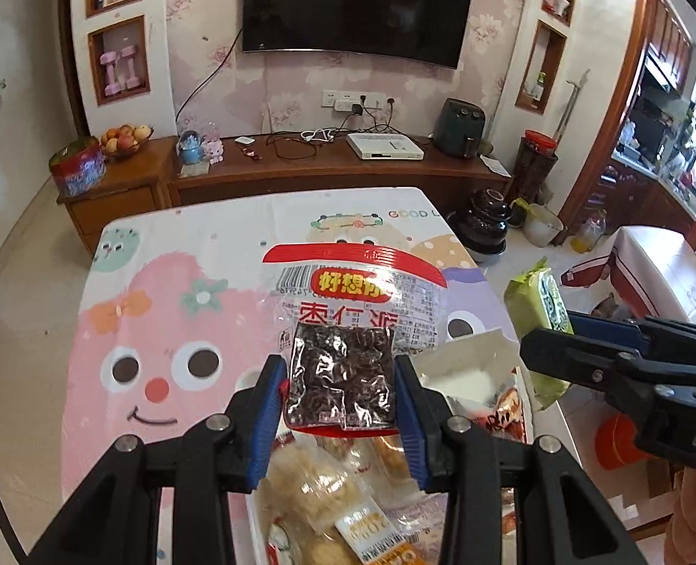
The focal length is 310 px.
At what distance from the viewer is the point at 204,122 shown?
1302 mm

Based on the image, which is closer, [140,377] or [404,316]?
[404,316]

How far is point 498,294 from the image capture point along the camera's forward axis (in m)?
1.418

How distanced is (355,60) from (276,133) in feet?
1.839

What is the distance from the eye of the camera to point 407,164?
139.3 cm

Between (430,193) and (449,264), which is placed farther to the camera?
(430,193)

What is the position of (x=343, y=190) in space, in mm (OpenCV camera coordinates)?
(-8, -186, 621)

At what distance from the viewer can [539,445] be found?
6.4 centimetres

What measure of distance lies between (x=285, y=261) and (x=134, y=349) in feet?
1.114

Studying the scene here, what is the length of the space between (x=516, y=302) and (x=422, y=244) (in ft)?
1.390

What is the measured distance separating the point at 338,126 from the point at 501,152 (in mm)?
1056

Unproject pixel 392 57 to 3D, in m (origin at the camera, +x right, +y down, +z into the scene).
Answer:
(0.233, -1.104, 1.242)

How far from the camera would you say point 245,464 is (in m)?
0.065

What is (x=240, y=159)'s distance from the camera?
1261 mm

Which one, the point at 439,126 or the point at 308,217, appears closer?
the point at 308,217

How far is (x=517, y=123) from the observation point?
1.582 meters

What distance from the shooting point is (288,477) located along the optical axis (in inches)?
8.74
